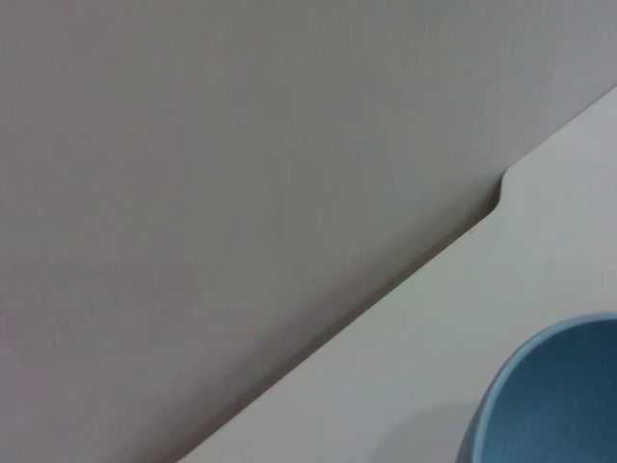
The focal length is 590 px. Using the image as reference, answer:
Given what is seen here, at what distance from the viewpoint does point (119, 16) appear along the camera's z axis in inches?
8.84

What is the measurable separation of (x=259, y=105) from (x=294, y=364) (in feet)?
0.695

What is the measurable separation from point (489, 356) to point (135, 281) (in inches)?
8.83

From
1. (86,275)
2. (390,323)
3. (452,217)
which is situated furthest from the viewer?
(452,217)

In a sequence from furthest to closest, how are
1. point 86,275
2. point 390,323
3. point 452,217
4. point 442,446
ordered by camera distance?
point 452,217 > point 390,323 > point 442,446 > point 86,275

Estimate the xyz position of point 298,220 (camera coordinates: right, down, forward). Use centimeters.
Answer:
(-0.2, -0.8, 35.5)

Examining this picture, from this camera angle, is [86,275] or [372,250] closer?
[86,275]

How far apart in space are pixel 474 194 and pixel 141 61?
0.331 meters

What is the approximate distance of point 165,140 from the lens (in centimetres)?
26.5

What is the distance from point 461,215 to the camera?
494 millimetres

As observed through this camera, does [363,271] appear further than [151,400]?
Yes

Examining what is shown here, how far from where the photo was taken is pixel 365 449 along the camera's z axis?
0.340 m

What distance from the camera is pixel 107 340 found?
0.302m

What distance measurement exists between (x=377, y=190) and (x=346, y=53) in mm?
109

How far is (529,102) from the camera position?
1.575 ft

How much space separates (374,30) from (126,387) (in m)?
0.238

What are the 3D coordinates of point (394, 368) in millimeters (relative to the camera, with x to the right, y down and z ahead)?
(59, 86, 377)

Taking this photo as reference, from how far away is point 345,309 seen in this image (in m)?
0.443

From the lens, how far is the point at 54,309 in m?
0.272

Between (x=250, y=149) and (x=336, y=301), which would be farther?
(x=336, y=301)

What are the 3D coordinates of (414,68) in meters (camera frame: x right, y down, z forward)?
(0.068, -0.100, 0.358)

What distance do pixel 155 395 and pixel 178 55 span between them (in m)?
0.200

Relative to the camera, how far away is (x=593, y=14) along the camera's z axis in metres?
0.479
